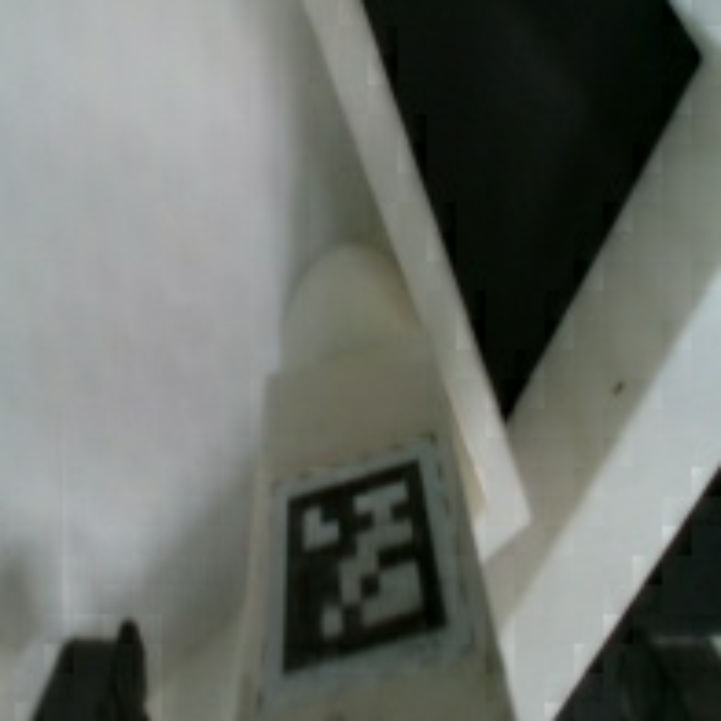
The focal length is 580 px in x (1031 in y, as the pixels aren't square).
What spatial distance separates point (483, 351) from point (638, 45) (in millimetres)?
48

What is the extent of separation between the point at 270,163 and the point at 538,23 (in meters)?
0.058

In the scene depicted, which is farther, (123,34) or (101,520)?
(101,520)

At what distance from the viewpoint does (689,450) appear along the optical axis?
120 millimetres

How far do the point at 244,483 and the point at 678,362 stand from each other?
0.097 metres

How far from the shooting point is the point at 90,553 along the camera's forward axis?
0.484ft

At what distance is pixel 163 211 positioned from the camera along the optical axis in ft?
0.410

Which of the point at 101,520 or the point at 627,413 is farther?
the point at 101,520

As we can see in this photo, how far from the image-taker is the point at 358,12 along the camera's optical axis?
112mm

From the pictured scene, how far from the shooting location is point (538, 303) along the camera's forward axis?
0.452ft

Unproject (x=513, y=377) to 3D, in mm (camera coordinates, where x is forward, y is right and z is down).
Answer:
(143, 37, 2)

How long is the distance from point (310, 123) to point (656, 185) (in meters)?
0.074

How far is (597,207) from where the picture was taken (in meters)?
0.133

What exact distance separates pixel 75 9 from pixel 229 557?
8.0cm

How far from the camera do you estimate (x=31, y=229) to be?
0.408ft

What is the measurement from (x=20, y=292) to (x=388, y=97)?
85 mm

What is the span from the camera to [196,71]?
118 millimetres

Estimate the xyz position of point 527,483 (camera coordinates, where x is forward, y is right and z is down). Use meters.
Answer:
(0.132, 0.038, 0.016)

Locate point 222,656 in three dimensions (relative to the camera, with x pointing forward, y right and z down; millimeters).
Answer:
(153, -37, 44)

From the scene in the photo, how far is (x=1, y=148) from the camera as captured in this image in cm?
11.9
